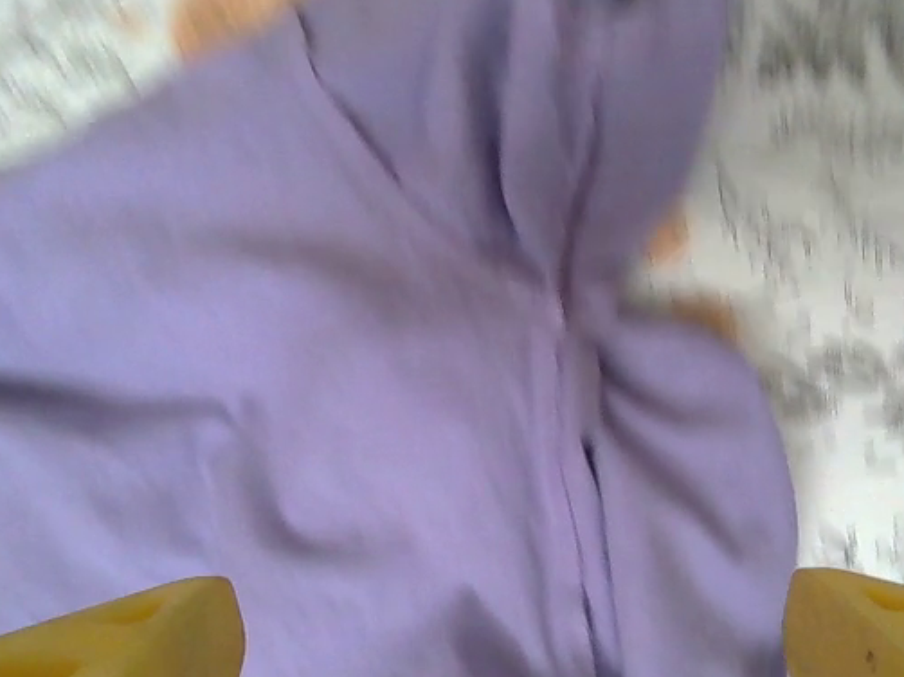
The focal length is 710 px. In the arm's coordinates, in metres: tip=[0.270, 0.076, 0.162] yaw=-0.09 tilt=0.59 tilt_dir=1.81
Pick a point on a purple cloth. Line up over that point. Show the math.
Purple cloth: at (292, 337)
Where the gripper would land: (597, 497)
Gap right in the image ≈ -0.109 m
Gap up in the image ≈ 0.056 m
Image right, in the arm's axes = (cos(yaw), sin(yaw)) = (cos(-0.09), sin(-0.09)) = (0.996, -0.090)
Image up, in the arm's axes = (-sin(yaw), cos(yaw)) = (0.090, 0.996)
Move = gap right × image right + gap up × image up = -0.109 × (0.996, -0.090) + 0.056 × (0.090, 0.996) = (-0.104, 0.066) m
New position = tip + move = (0.270, 0.076) + (-0.104, 0.066) = (0.166, 0.142) m
Distance to move = √((-0.104)² + 0.066²) = 0.123 m
Lined up before the move (within 0.02 m)? 0.123 ≥ 0.02, so no
